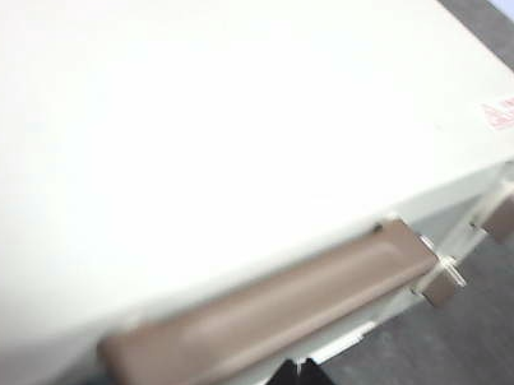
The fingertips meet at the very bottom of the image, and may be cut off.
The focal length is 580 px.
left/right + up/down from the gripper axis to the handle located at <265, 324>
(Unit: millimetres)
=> left 12 millimeters, down 24 millimeters
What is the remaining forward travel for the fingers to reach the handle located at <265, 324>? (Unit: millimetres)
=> about 65 millimeters
